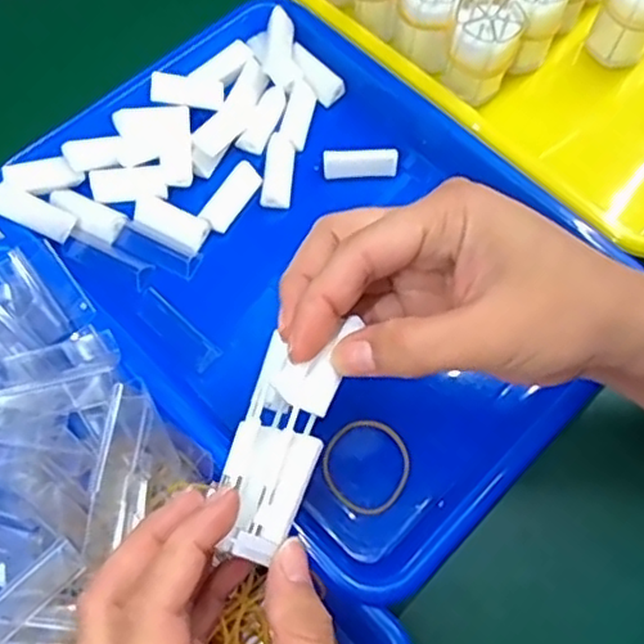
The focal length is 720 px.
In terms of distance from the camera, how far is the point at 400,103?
463 mm

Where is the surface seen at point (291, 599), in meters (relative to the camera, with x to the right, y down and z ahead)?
(-0.012, 0.103, 0.267)

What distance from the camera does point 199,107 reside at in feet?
1.500

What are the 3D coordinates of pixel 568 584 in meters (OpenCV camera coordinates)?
(0.131, 0.139, 0.384)

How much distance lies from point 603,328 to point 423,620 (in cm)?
19.4

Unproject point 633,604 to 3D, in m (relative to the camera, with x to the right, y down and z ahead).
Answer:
(0.162, 0.147, 0.376)

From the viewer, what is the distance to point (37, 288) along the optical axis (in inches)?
15.38

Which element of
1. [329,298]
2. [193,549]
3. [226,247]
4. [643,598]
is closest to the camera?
[193,549]

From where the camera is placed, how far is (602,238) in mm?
418

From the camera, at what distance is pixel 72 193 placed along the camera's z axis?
0.436 meters

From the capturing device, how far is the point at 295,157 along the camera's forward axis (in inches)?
18.21

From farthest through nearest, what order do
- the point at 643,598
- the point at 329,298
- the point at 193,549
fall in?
1. the point at 643,598
2. the point at 329,298
3. the point at 193,549

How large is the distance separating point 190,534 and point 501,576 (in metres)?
0.209

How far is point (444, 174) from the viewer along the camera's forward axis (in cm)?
45.8

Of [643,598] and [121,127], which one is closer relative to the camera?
[643,598]

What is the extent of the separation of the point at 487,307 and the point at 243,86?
263 mm

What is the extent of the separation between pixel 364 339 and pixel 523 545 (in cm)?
18.0

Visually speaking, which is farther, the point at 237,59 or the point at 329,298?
the point at 237,59

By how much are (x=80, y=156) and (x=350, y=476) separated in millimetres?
251

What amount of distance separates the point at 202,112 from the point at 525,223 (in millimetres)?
247

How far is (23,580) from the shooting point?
32.8cm

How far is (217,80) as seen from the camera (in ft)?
1.523
